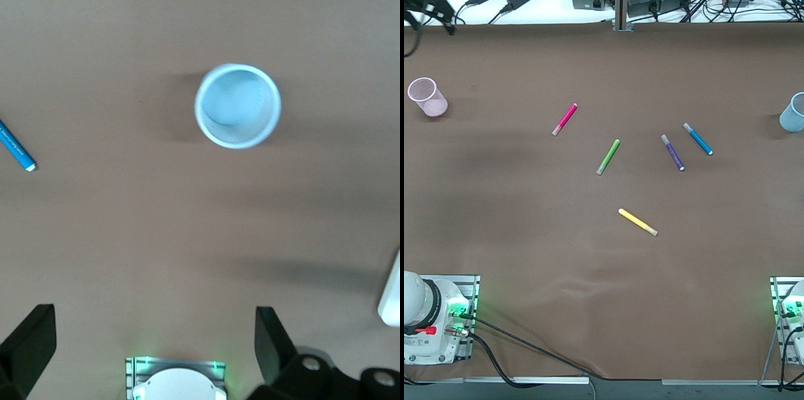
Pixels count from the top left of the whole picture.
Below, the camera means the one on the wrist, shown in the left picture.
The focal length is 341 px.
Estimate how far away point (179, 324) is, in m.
0.620
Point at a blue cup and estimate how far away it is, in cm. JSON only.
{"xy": [239, 105], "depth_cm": 45.6}
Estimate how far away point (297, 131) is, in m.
0.472
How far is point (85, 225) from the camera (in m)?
0.542
